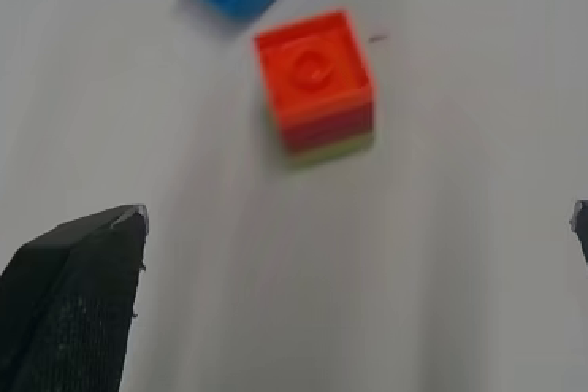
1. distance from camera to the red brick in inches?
7 inches
